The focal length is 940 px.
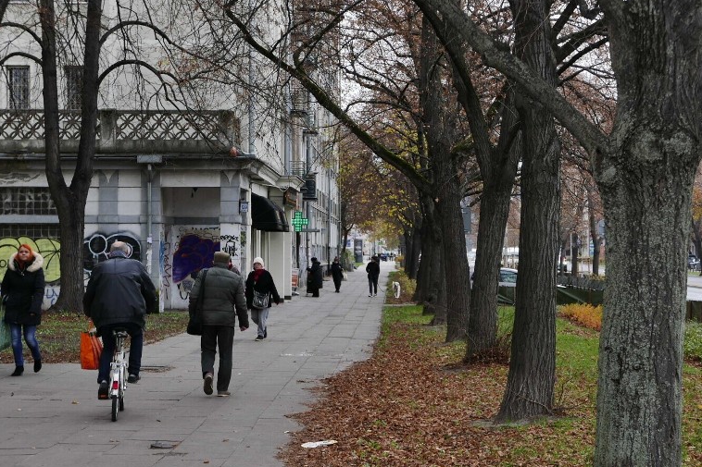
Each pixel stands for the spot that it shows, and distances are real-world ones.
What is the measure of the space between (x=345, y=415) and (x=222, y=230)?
1765 cm

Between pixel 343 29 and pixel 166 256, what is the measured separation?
1458 cm

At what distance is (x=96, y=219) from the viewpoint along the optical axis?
2722 cm

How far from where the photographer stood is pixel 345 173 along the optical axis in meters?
44.0

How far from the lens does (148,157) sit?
26.6 meters

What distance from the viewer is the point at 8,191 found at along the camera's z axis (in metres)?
27.5

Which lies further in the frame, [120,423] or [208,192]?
[208,192]

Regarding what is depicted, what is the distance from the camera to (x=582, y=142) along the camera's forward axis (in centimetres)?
505

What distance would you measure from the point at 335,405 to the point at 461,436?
2.61 meters

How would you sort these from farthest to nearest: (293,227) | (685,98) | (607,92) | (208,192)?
(293,227) > (208,192) > (607,92) > (685,98)

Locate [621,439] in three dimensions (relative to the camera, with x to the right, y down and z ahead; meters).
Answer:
(1.36, 1.03, 4.70)

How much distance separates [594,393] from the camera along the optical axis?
11347 mm

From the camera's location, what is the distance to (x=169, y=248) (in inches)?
1128

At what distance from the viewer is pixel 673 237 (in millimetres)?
4608

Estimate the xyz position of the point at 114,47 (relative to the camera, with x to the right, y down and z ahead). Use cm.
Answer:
(-740, -582, 2948)

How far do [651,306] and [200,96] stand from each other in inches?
516

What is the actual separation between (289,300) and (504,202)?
24.4 metres

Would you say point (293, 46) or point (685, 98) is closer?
point (685, 98)

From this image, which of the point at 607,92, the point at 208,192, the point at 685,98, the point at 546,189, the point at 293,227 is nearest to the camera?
the point at 685,98

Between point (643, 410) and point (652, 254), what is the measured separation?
769mm

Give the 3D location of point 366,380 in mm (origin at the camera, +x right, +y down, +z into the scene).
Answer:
(217, 2094, 13363)

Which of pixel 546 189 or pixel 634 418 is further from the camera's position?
pixel 546 189

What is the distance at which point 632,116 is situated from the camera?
4683 mm
